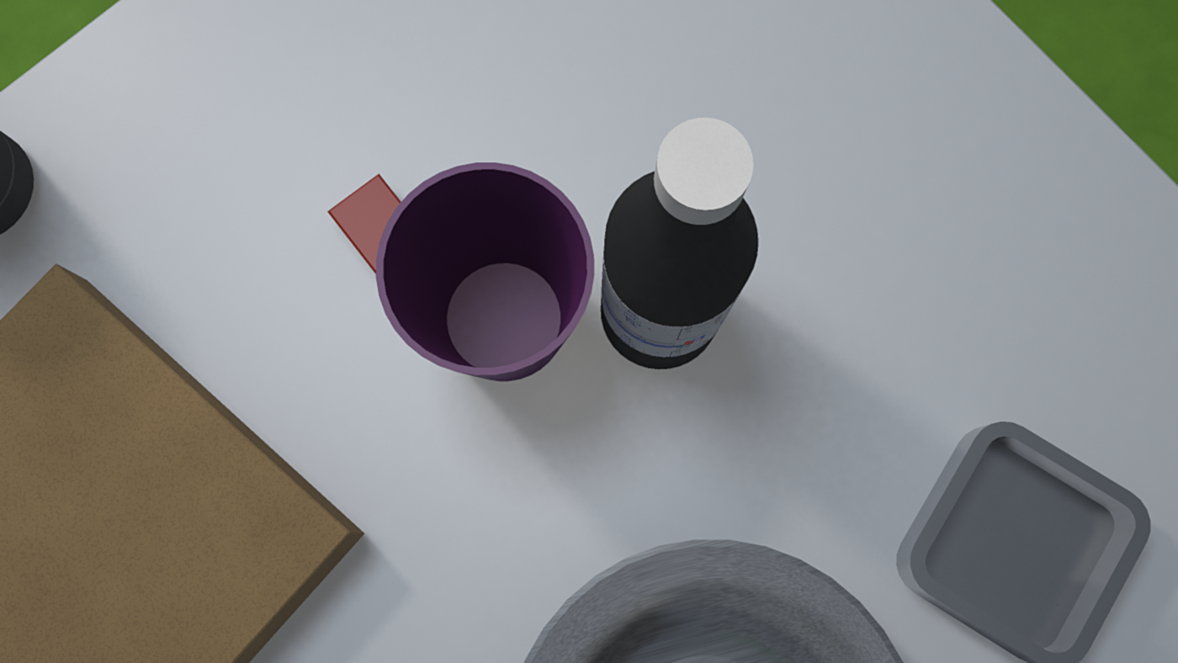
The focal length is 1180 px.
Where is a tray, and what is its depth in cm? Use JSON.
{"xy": [1024, 543], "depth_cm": 57.0}
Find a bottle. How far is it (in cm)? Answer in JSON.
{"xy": [679, 246], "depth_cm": 40.9}
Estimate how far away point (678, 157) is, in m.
0.367
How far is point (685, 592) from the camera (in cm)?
55.3
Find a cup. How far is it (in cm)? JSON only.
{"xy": [485, 270], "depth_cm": 59.3}
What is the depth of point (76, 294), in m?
0.556
